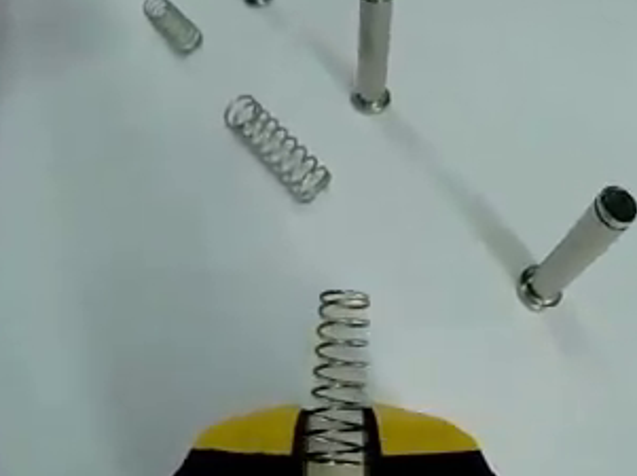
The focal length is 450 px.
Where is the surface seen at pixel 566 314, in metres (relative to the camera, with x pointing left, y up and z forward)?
(-0.085, -0.027, 0.136)

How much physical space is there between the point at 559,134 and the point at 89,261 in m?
0.202

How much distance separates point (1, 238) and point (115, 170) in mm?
64

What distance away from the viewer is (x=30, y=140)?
0.191 metres

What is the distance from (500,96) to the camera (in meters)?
0.184

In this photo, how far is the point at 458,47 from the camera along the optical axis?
0.658 ft

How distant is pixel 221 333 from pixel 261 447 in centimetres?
6.1

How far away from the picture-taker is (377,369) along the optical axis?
134 mm

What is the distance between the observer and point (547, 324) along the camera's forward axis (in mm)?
136

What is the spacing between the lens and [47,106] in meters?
0.201

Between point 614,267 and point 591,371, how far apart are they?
0.042m

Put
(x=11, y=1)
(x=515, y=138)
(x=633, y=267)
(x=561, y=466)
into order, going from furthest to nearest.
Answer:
(x=11, y=1)
(x=515, y=138)
(x=633, y=267)
(x=561, y=466)

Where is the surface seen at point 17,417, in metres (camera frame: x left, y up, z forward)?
(0.111, -0.068, 0.129)

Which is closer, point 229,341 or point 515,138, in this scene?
point 229,341

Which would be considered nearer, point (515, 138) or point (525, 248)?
point (525, 248)

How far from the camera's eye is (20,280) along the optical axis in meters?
0.155

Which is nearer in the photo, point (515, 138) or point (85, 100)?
point (515, 138)

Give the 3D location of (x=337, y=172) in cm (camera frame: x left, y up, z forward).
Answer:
(-0.7, 2.5, 16.9)

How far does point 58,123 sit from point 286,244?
0.459ft

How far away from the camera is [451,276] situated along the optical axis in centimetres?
14.6

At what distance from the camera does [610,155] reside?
166 mm

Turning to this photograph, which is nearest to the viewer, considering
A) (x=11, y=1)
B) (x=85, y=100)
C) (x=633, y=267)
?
(x=633, y=267)

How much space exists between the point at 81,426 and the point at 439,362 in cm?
12.1
